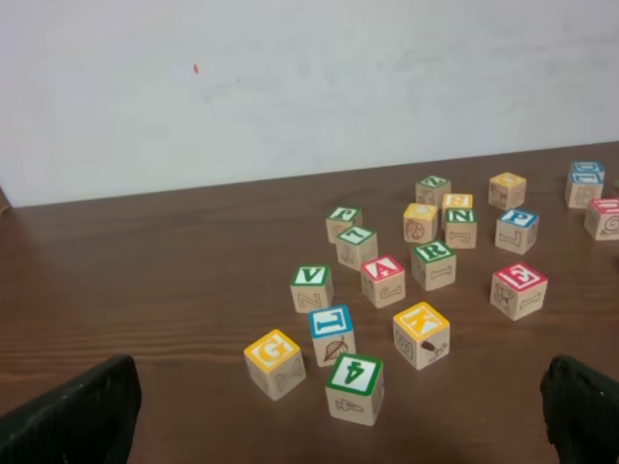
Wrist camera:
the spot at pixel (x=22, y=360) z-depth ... 0.371 m
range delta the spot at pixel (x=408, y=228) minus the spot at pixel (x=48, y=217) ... -0.210 m
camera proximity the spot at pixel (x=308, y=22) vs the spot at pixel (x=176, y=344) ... the spot at pixel (x=176, y=344)
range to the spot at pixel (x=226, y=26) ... 0.533 m
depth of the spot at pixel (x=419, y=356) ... 0.287 m
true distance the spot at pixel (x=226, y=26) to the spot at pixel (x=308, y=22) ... 0.104 m
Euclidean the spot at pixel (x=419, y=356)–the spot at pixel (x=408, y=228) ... 0.167 m
